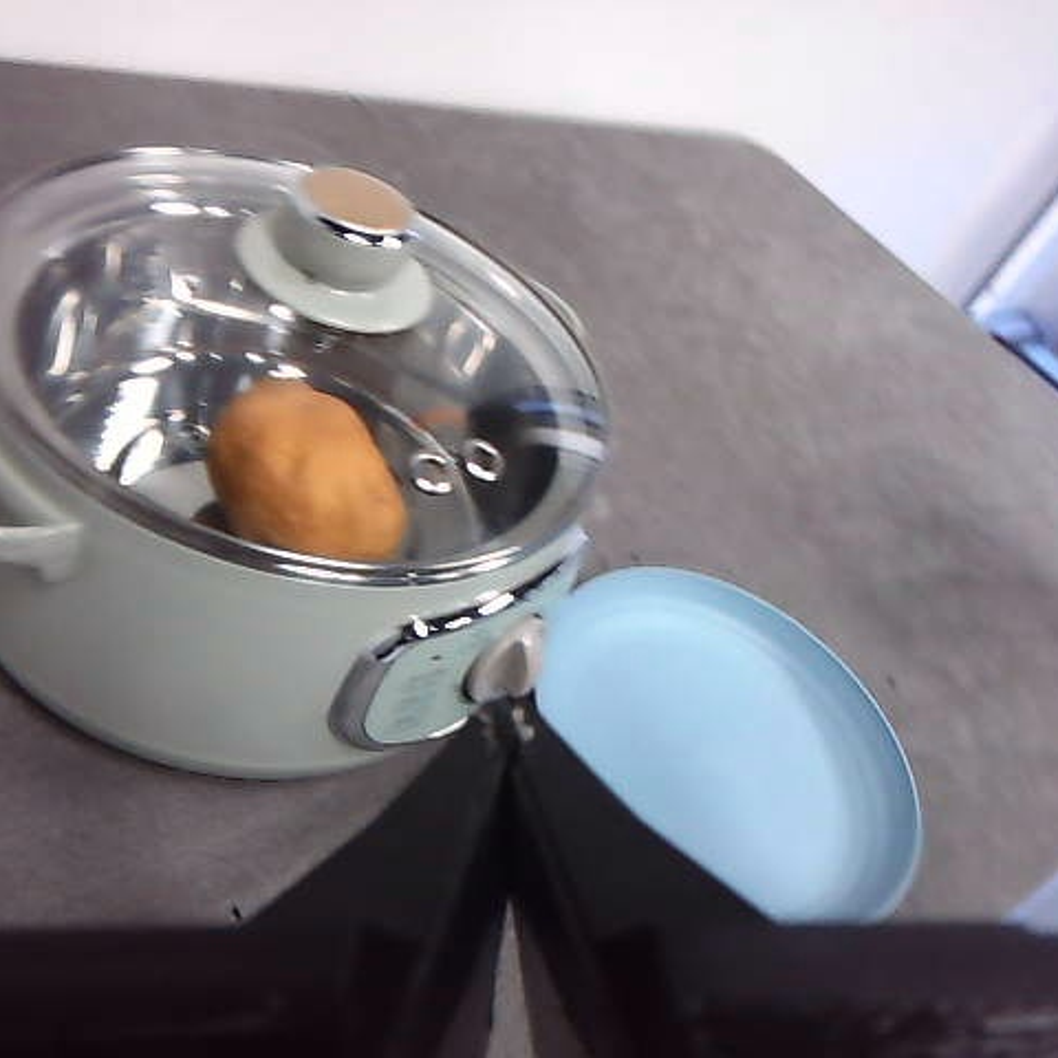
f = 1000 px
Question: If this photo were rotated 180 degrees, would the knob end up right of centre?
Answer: yes

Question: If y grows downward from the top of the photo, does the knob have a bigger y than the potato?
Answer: no

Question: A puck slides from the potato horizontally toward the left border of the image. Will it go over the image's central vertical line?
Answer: no

